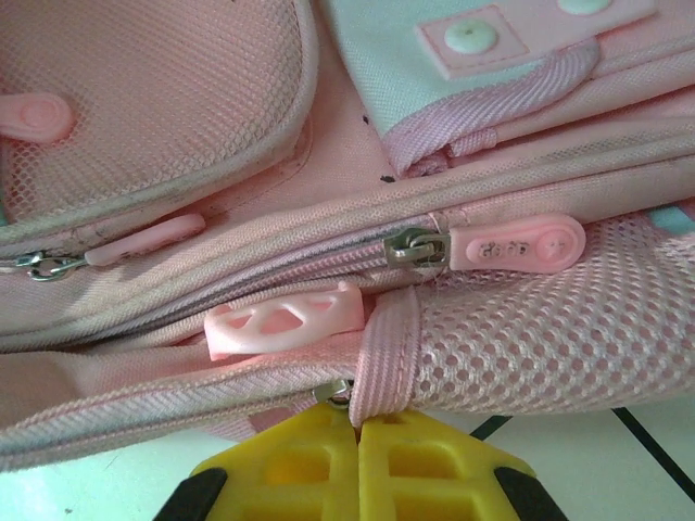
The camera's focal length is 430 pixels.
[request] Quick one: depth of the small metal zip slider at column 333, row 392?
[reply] about 8.1 cm
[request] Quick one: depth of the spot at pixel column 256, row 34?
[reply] about 12.0 cm
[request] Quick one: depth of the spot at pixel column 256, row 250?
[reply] about 9.5 cm
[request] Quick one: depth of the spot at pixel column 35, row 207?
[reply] about 10.4 cm
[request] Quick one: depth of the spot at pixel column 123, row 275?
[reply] about 10.3 cm
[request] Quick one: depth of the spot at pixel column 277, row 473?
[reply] about 7.2 cm
